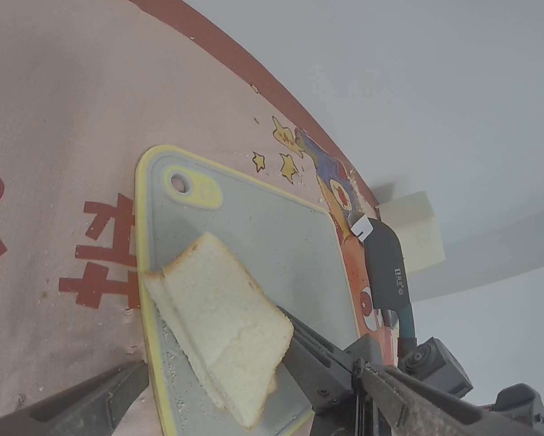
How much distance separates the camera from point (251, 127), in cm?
Around 24.3 centimetres.
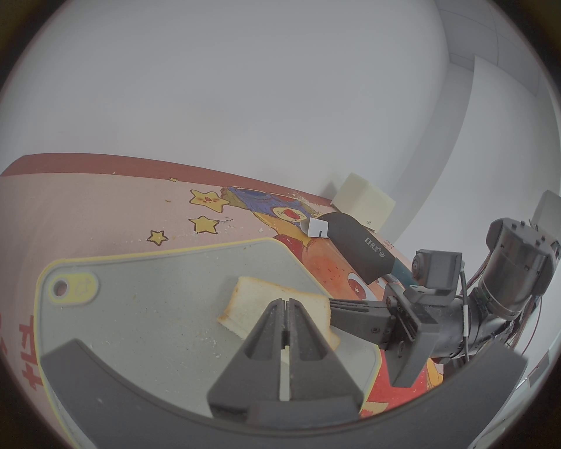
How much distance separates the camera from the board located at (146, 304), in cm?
Around 7.4 centimetres.
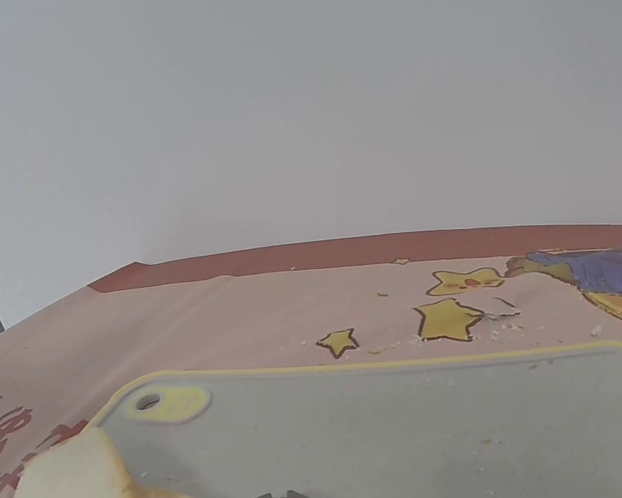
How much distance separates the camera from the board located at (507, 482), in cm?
Around 7.4 centimetres.
